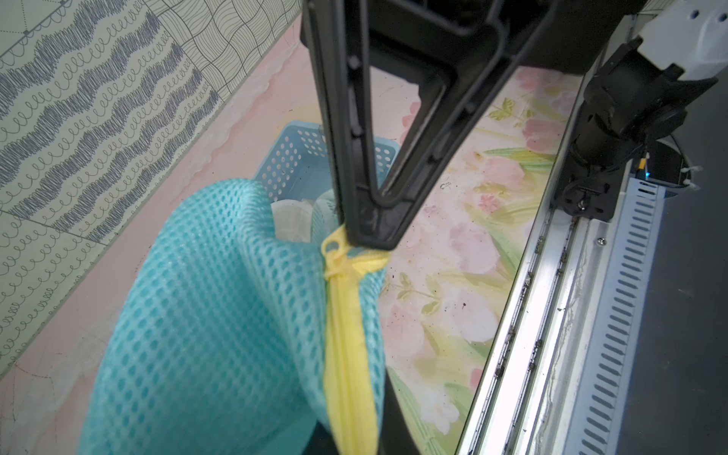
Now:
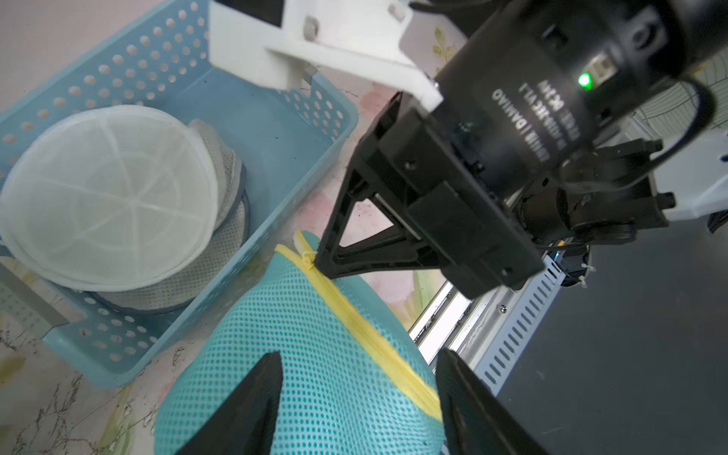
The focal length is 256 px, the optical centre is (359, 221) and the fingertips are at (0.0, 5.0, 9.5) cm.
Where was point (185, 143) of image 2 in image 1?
[302, 211]
